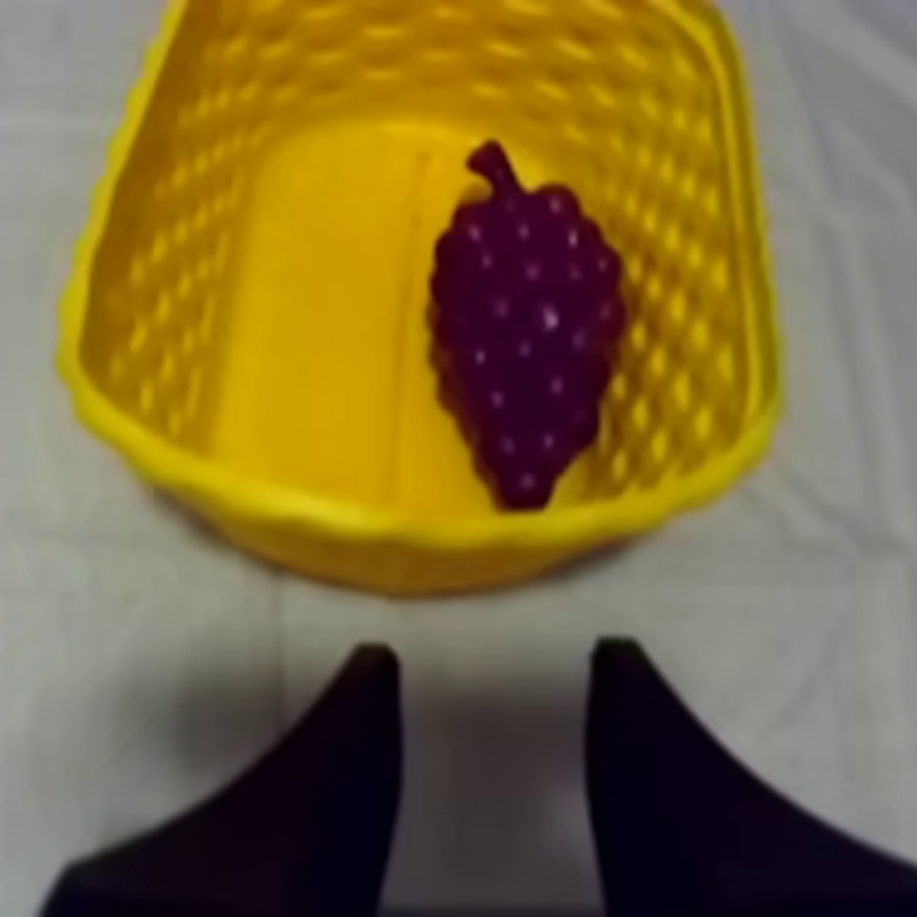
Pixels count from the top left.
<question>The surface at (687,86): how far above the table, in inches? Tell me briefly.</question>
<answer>It's 2.9 inches up.</answer>
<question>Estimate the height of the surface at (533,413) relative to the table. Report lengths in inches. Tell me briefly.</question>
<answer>It's 1.3 inches up.</answer>
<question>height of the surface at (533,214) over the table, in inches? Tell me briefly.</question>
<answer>It's 1.9 inches up.</answer>
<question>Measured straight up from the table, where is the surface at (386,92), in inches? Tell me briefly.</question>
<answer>It's 0.7 inches up.</answer>
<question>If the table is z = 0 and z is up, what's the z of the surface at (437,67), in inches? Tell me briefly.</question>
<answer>Its height is 1.3 inches.</answer>
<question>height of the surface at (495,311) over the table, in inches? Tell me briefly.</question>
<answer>It's 1.7 inches up.</answer>
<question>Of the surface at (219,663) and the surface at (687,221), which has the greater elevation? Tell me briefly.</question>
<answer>The surface at (687,221) is higher.</answer>
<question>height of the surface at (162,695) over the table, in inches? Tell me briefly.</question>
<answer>It's 0.0 inches up.</answer>
